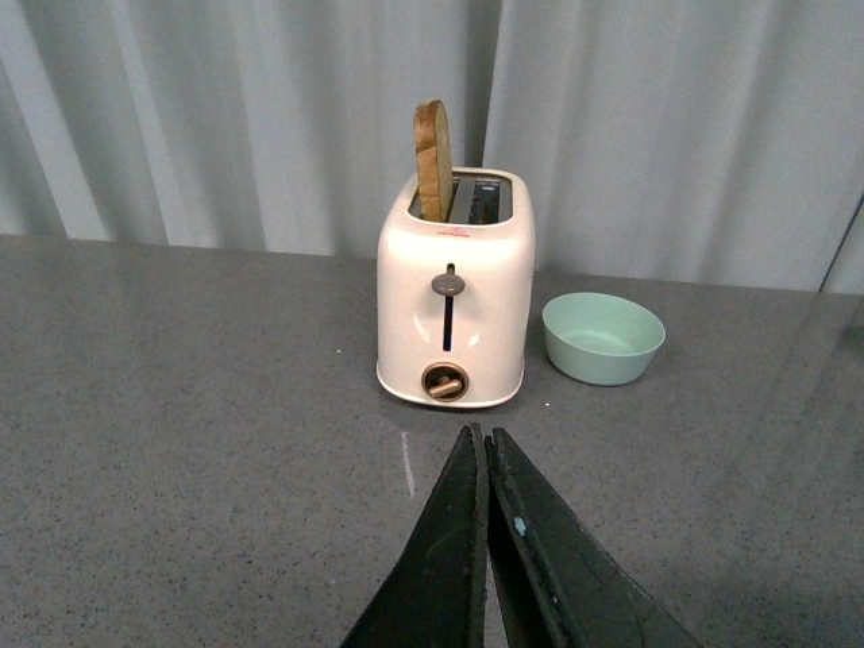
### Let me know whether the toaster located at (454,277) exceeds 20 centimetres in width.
Nope

